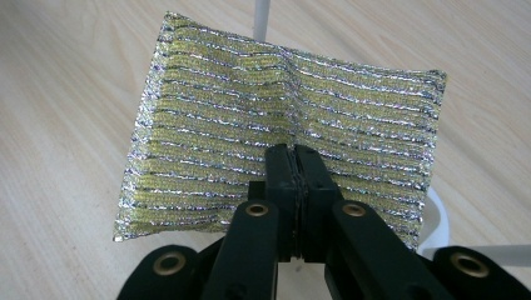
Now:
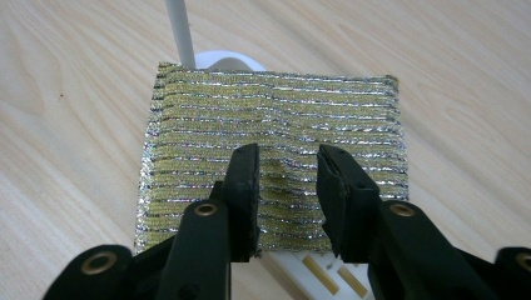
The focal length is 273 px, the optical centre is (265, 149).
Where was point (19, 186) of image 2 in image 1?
[115, 146]
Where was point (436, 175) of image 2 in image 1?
[459, 172]
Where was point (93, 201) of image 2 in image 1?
hidden
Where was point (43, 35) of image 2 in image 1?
[135, 29]
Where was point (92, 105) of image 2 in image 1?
hidden
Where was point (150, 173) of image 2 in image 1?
moved
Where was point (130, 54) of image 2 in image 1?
hidden
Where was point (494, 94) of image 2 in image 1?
[519, 106]
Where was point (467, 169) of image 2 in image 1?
[488, 169]
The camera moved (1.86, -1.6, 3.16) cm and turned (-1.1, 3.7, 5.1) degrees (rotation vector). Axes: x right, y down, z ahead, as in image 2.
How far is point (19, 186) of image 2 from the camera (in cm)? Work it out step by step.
Match in image 1: (115, 146)
Lens distortion: small
With the camera's turn undone = (115, 146) rotated by (1.1, -3.7, -5.1) degrees = (91, 155)
Disparity in x = 91 - 19 = 72 px
Pixels from centre = 91 - 265 = -174 px
Depth = (focal length · move right - pixels from centre · move ahead) / disparity = (273 · 1.86 - (-174) · 3.16) / 72 = (507.78 - (-549.84)) / 72 = 1057.62 / 72 = 14.7 cm
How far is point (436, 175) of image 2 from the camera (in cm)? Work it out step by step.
Match in image 1: (459, 172)
Lens distortion: small
With the camera's turn undone = (459, 172) rotated by (1.1, -3.7, -5.1) degrees = (434, 150)
Disparity in y = 150 - 175 = -25 px
Pixels from centre = 150 - 149 = 1 px
Depth = (focal length · move down - pixels from centre · move ahead) / disparity = (273 · (-1.6) - 1 · 3.16) / (-25) = (-436.8 - 3.16) / (-25) = -439.96 / (-25) = 17.6 cm
